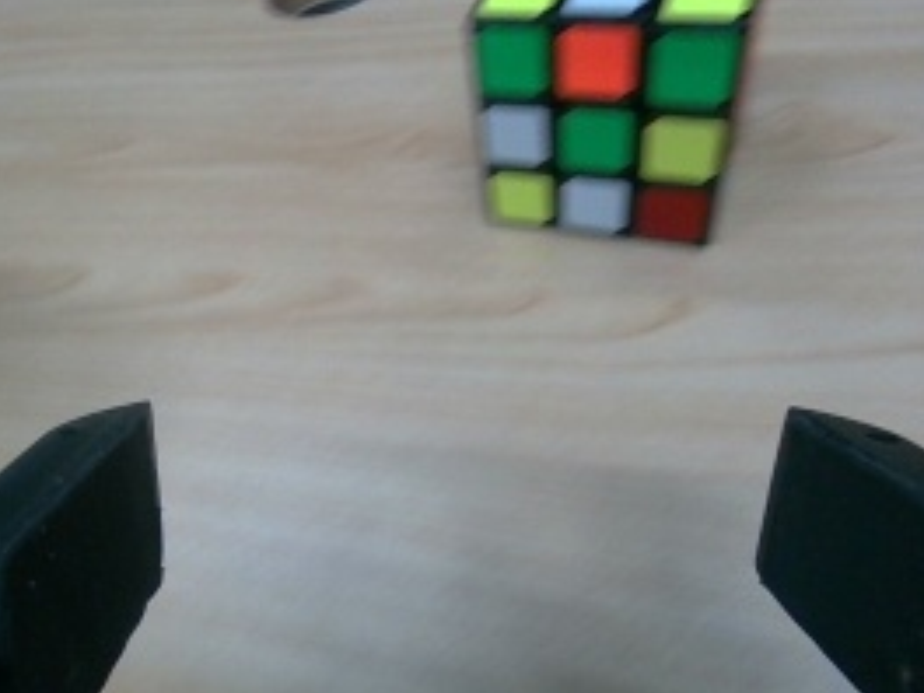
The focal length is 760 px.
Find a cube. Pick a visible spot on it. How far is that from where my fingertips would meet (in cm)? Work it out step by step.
Where the fingertips would meet: pixel (444, 456), depth ≈ 11.2 cm
Cube: pixel (603, 110), depth ≈ 16.8 cm
Ahead = object depth - fingertip depth = 16.8 - 11.2 = 5.6 cm
Right of the fingertips ≈ 4.0 cm
Down from the fingertips ≈ -7.4 cm
Straight-line distance = sqrt(ahead^2 + right^2 + down^2) = sqrt(5.6^2 + 4.0^2 + (-7.4)^2) = 10.1 cm
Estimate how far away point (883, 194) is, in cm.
18.2
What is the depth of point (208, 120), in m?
0.26
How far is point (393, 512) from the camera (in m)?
0.16
